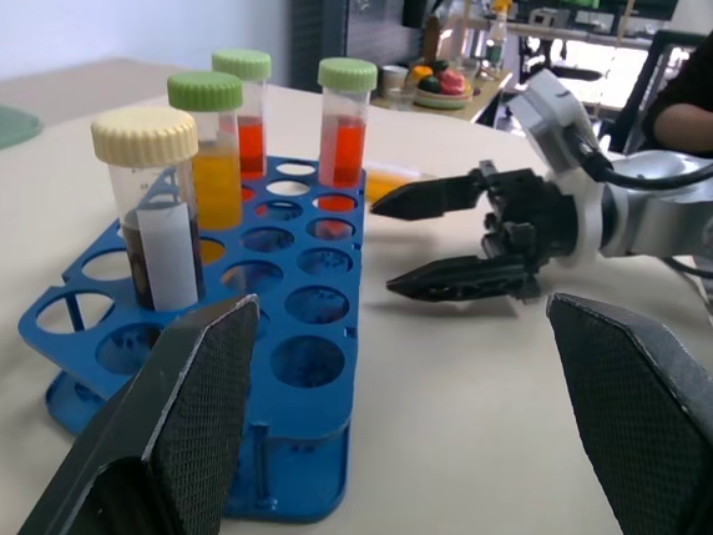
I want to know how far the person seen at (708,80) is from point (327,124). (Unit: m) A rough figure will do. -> 0.92 m
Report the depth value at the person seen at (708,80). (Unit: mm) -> 886 mm
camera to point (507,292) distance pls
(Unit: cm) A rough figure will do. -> 30 cm
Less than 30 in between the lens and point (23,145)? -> Yes
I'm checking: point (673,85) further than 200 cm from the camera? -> No
